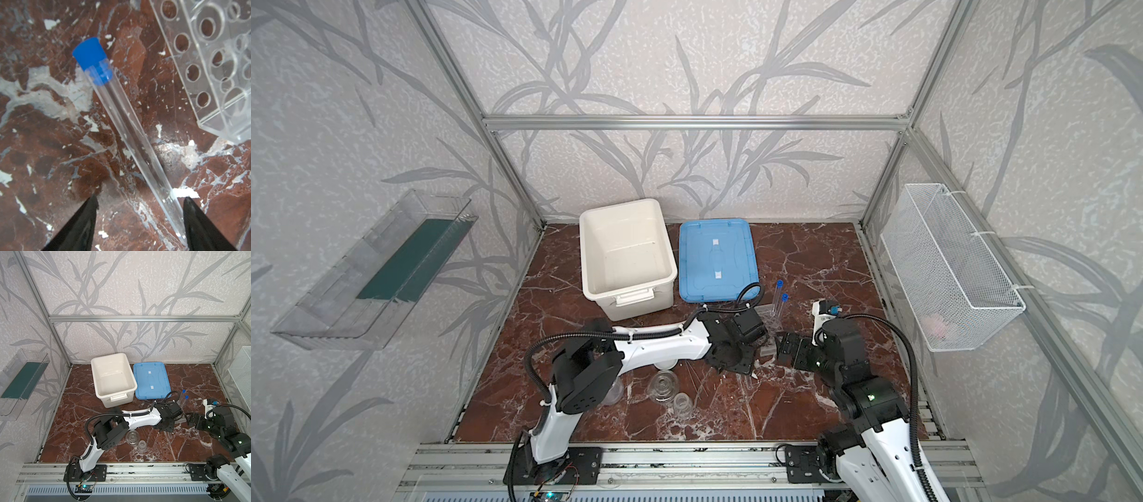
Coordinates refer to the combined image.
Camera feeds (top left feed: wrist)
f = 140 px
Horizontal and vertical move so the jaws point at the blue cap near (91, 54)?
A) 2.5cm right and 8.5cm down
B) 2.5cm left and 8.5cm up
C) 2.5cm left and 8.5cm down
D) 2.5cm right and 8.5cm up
B
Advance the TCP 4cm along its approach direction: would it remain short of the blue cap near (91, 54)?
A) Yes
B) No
B
